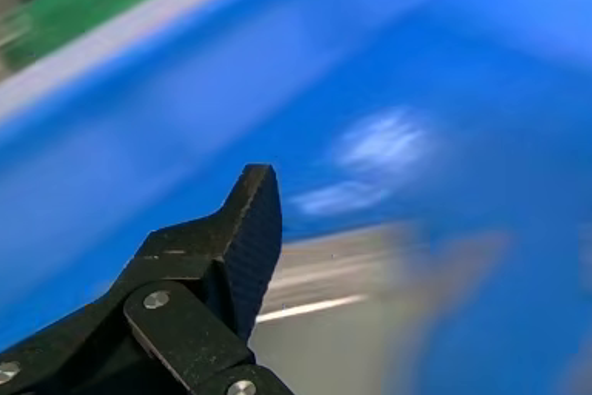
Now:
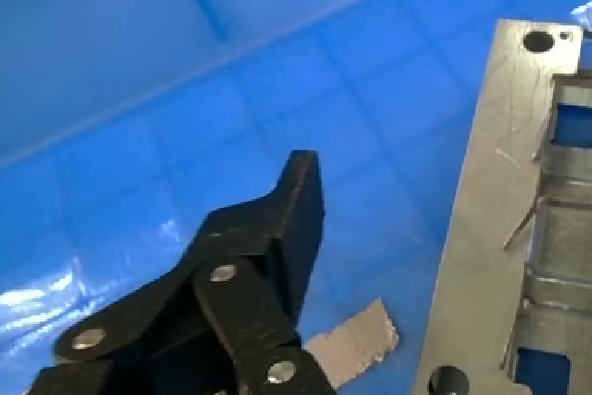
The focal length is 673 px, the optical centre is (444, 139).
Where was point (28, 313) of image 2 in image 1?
out of view
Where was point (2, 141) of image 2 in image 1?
out of view
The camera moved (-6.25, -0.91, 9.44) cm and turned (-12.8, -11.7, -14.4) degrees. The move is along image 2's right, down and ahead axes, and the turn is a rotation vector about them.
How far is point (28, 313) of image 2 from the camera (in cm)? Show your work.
In image 1: out of view, so can't triangulate
Depth: about 27.1 cm
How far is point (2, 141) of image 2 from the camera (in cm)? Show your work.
In image 1: out of view, so can't triangulate
Depth: about 31.7 cm
